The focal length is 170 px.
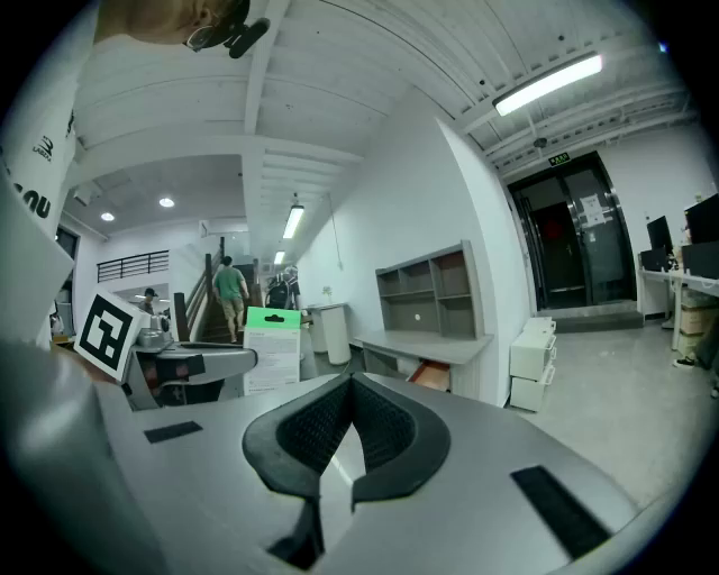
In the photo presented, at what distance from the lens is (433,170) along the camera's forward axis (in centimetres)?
107.3

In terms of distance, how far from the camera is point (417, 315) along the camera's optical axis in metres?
1.40

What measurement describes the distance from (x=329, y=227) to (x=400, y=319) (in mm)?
1850

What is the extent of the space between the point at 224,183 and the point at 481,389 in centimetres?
495.8

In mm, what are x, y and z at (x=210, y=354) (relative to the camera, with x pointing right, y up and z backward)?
(-156, -71, -139)

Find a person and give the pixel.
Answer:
(230, 294)

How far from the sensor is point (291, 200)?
254.4 centimetres

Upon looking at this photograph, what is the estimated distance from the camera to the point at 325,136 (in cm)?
138.1

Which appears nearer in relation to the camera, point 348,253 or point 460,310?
point 460,310

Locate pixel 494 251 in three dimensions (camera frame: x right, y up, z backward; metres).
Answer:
(0.935, 0.251, -0.959)

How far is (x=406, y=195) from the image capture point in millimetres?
1328

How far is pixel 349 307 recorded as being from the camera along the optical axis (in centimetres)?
235.7

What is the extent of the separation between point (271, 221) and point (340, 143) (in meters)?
2.14

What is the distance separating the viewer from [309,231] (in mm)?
3429

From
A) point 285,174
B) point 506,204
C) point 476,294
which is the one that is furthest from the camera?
point 285,174

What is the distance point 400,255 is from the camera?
148.5cm

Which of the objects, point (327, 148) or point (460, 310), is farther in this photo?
point (327, 148)

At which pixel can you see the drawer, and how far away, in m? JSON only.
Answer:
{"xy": [431, 375], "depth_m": 0.849}

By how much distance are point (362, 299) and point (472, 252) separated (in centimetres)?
136.2
